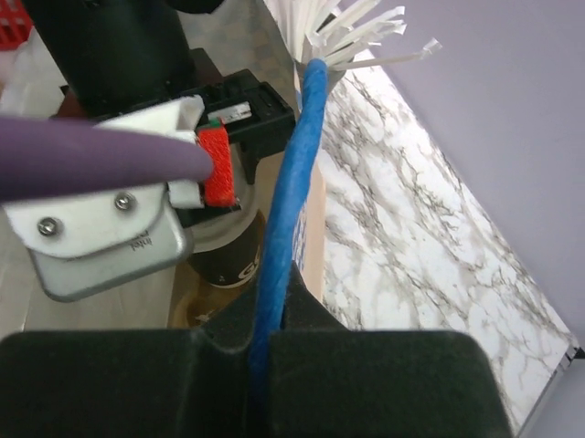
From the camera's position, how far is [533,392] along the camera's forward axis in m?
0.572

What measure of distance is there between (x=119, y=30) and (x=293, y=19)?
0.316 m

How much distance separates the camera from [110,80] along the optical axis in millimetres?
146

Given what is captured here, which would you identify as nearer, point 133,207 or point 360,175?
point 133,207

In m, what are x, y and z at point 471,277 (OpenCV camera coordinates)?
(0.298, 0.096, 0.603)

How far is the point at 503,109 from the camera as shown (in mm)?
567

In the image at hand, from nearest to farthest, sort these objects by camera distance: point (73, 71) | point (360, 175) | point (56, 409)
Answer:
point (56, 409), point (73, 71), point (360, 175)

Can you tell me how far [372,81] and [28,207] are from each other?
670 mm

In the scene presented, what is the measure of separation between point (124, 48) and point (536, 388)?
0.720m

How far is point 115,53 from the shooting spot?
14.0cm

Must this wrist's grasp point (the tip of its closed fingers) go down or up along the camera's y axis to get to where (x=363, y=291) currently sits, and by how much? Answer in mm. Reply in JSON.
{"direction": "down", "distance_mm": 82}

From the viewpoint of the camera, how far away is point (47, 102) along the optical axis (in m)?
0.430

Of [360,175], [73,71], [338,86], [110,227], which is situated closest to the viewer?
[110,227]

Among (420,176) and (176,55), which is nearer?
(176,55)

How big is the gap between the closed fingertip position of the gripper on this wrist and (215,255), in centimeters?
14.8

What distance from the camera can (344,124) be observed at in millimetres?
610

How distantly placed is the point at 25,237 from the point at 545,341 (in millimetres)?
759

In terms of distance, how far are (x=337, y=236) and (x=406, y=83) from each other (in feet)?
1.163

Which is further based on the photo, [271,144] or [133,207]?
[271,144]

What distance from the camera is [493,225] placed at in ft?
2.186

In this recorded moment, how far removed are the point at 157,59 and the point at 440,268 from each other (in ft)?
1.787

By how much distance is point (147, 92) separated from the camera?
0.501 ft

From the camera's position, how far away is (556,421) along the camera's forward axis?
0.571 meters

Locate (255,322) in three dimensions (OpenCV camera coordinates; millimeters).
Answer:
(-9, 24, 84)

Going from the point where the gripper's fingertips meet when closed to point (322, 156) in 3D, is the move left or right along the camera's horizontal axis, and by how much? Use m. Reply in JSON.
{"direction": "right", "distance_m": 0.049}

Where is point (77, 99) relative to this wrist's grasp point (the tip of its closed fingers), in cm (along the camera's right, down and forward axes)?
(-9.0, -7.4, 0.8)

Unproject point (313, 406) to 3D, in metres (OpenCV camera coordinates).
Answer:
(0.002, 0.016, 0.030)
